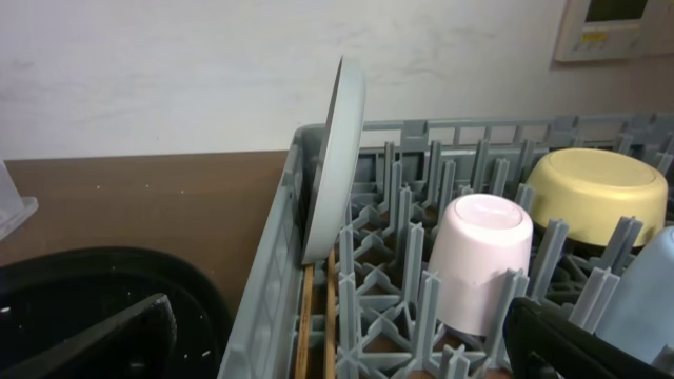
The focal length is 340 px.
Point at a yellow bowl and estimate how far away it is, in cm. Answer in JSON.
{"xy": [595, 185], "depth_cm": 28.5}
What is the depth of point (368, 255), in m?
0.358
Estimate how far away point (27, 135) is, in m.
0.633
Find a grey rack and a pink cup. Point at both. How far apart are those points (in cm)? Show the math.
Grey rack: at (415, 174), depth ≈ 46.5 cm
Pink cup: at (482, 241), depth ≈ 21.6 cm
Difference across the image ≈ 5.5 cm
Depth difference = 46.5 - 21.6 = 24.9 cm
Total distance = √(difference across the image² + depth difference²) = √(5.5² + 24.9²) = 25.5 cm
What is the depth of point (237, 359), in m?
0.162
